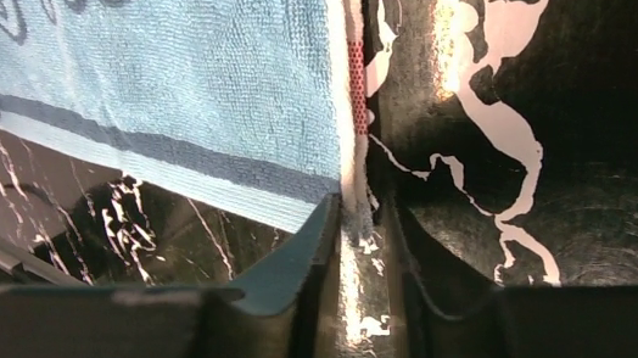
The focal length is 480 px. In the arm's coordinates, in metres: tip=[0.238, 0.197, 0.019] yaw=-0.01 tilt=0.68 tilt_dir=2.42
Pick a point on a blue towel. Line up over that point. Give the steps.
Blue towel: pixel (161, 39)
Where the gripper would land: (375, 195)
Error right in the image: about -0.088 m
Error up in the image: about 0.043 m
Image right, in the arm's axes = (cos(yaw), sin(yaw)) = (cos(-0.01), sin(-0.01)) = (1.000, -0.010)
Image up, in the arm's axes = (-sin(yaw), cos(yaw)) = (0.010, 1.000)
Move = error right * image right + error up * image up = -0.088 * (1.000, -0.010) + 0.043 * (0.010, 1.000) = (-0.088, 0.044) m
Target = tip + move = (0.238, 0.197) + (-0.088, 0.044) = (0.150, 0.241) m
Distance to move = sqrt((-0.088)^2 + 0.044^2) = 0.098 m
Lined up to begin with (within 0.02 m)? 0.098 >= 0.02, so no
